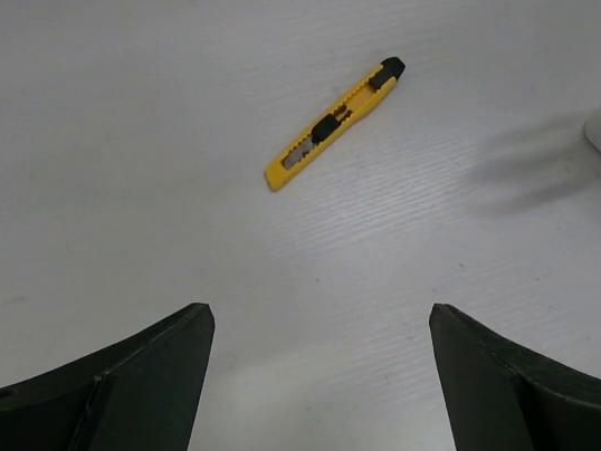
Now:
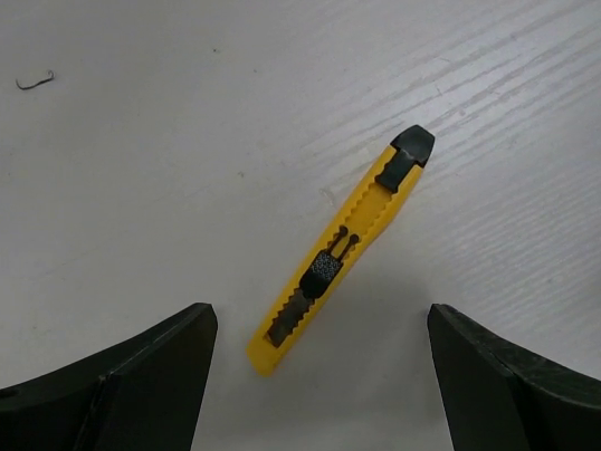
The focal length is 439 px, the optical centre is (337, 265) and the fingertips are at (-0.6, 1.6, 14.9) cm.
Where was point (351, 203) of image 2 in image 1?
[351, 91]
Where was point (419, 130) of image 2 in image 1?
[397, 59]
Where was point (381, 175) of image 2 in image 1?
[372, 78]
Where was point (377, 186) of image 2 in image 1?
[368, 85]
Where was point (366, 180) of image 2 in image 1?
[363, 80]
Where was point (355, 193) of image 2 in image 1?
[355, 86]
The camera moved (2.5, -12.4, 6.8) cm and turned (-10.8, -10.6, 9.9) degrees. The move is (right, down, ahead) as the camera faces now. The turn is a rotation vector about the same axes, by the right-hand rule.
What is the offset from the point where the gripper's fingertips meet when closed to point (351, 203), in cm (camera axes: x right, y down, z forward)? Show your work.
Match in image 1: (351, 91)
Lens distortion: small
With the camera's turn undone = (351, 91) rotated by (10.8, 10.6, -9.9) degrees = (397, -25)
Disparity in y = -25 - 203 = -228 px
Pixels from centre = -25 - 265 = -290 px
Depth = (focal length * move down - pixels from centre * move ahead) / disparity = (439 * (-12.4) - (-290) * 6.8) / (-228) = (-5443.6 - (-1972)) / (-228) = -3471.6 / (-228) = 15.2 cm
Right of the camera = (x - centre x) * depth / focal length = (351 - 337) * 15.2 / 439 = 0.5 cm
Down from the camera = (y - centre y) * depth / focal length = (203 - 265) * 15.2 / 439 = -2.1 cm
From the fingertips = (right, down, depth) - fingertips = (0.5, -2.1, 15.2) - (-0.6, 1.6, 14.9) = (1.1, -3.7, 0.3) cm
Between the fingers? no
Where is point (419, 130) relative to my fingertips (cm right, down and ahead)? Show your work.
Match in image 1: (397, 59)
Lens distortion: small
With the camera's turn undone = (397, 59) rotated by (10.8, 10.6, -9.9) degrees = (444, -81)
Disparity in y = -81 - 130 = -211 px
Pixels from centre = -81 - 265 = -346 px
Depth = (focal length * move down - pixels from centre * move ahead) / disparity = (439 * (-12.4) - (-346) * 6.8) / (-211) = (-5443.6 - (-2352.8)) / (-211) = -3090.8 / (-211) = 14.6 cm
Right of the camera = (x - centre x) * depth / focal length = (419 - 337) * 14.6 / 439 = 2.7 cm
Down from the camera = (y - centre y) * depth / focal length = (130 - 265) * 14.6 / 439 = -4.5 cm
From the fingertips = (right, down, depth) - fingertips = (2.7, -4.5, 14.6) - (-0.6, 1.6, 14.9) = (3.3, -6.1, -0.3) cm
Between the fingers? no
